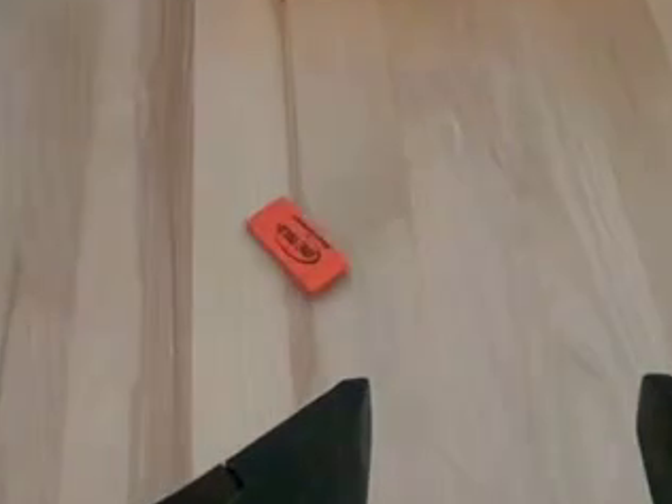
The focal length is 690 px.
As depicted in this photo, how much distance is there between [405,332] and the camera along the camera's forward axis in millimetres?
270

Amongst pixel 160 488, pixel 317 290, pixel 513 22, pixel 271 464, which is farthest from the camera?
pixel 513 22

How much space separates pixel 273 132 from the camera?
324mm

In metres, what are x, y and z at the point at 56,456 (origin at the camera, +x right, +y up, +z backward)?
(-0.099, -0.074, -0.259)

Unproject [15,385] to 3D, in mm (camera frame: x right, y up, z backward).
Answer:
(-118, -51, -274)

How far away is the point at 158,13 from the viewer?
0.368 metres

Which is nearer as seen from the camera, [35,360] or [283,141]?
[35,360]

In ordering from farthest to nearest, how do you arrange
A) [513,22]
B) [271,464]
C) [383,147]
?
[513,22]
[383,147]
[271,464]

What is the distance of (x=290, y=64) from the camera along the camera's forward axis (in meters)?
0.344

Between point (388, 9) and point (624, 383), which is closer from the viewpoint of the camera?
point (624, 383)

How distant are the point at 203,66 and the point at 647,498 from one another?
0.275m

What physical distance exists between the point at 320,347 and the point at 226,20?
0.608 feet

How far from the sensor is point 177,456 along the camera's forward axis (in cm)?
25.4

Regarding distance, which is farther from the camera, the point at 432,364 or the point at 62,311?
the point at 62,311

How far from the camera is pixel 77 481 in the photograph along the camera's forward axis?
0.831ft

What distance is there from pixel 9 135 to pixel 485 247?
8.68 inches

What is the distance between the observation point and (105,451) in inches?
10.14

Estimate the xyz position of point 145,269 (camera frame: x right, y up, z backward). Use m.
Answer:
(-0.076, -0.007, -0.294)

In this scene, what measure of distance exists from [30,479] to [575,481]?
0.194 meters

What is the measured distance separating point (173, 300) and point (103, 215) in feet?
0.176

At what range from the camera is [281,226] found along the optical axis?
29.3 centimetres

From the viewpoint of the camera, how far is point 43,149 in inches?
12.99

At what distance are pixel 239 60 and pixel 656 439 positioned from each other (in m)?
0.297
